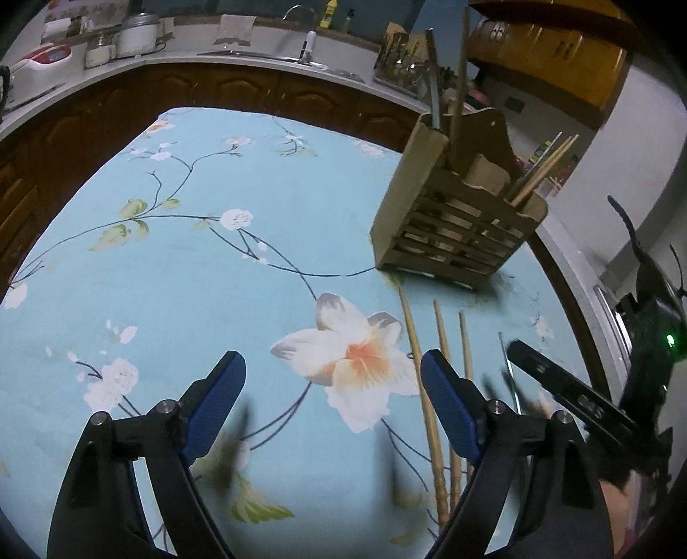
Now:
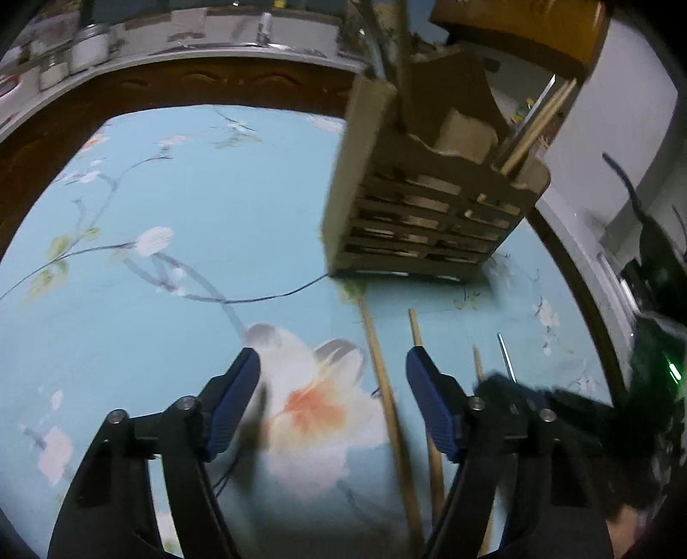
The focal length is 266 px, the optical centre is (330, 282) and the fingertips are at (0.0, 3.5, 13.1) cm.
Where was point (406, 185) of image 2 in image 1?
[444, 205]
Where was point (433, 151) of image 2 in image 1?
[466, 184]
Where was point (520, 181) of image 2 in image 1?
[525, 212]
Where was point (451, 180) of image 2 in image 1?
[475, 206]
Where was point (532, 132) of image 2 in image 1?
[539, 174]
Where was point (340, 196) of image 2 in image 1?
[394, 208]
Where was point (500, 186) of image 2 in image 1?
[510, 214]
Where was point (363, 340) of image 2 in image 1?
[401, 316]
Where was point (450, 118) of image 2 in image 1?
[477, 160]
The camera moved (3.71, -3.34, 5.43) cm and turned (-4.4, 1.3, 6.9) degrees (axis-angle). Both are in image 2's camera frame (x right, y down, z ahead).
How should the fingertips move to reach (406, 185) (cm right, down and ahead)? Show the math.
Same point in image 1: (444, 205)
Lens distortion: too large to triangulate
Estimated depth ≈ 13.9 cm
Right of the camera ≈ 4.3 cm
Down from the camera ≈ -5.5 cm
From the fingertips = (right, down, depth) - fingertips = (4.3, -5.5, 13.9) - (0.0, 3.5, 13.1) = (4.3, -9.0, 0.8) cm
Would the fingertips close on that exact spot? no
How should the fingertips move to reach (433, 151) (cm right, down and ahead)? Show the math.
Same point in image 1: (466, 184)
Lens distortion: too large to triangulate
Estimated depth ≈ 12.0 cm
Right of the camera ≈ 5.4 cm
Down from the camera ≈ -6.9 cm
From the fingertips = (right, down, depth) - fingertips = (5.4, -6.9, 12.0) - (0.0, 3.5, 13.1) = (5.4, -10.4, -1.1) cm
Would the fingertips close on that exact spot? no
